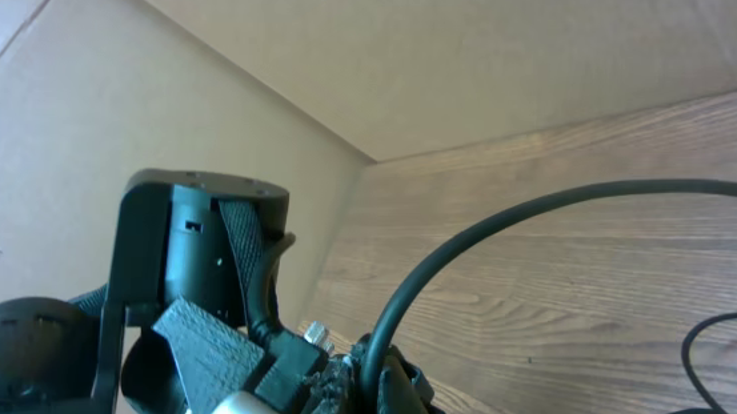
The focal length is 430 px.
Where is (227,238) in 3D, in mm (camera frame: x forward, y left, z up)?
(174, 57, -13)

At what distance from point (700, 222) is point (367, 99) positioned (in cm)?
50.6

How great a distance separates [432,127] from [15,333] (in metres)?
0.64

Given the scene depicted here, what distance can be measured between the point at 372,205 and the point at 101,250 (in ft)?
1.67

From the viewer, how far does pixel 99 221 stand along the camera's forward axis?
75.9 cm

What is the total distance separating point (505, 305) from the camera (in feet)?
1.75

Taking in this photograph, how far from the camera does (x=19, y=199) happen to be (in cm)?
70.2

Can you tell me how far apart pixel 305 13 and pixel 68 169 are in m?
0.49

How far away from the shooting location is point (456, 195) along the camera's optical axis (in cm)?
71.0

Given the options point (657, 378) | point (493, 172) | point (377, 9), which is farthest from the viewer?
point (493, 172)

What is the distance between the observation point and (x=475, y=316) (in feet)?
1.85

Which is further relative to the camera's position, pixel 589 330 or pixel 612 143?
pixel 612 143

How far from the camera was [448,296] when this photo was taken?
0.62 metres

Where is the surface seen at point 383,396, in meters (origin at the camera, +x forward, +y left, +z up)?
(0.072, -0.002, -0.032)

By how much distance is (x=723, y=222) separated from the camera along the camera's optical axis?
0.39 metres

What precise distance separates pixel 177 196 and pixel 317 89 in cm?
64.6

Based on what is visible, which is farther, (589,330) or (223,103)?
(223,103)

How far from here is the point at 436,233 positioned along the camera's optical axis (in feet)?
2.31

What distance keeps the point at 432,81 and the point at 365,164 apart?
429 mm

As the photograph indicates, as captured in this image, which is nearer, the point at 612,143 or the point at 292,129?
the point at 612,143

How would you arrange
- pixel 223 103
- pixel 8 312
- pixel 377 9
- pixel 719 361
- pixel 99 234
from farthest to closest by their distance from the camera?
pixel 223 103, pixel 99 234, pixel 377 9, pixel 719 361, pixel 8 312

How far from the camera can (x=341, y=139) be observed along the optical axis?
1.00m

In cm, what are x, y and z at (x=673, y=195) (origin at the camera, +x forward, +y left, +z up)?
(43.2, -31.0, 1.2)
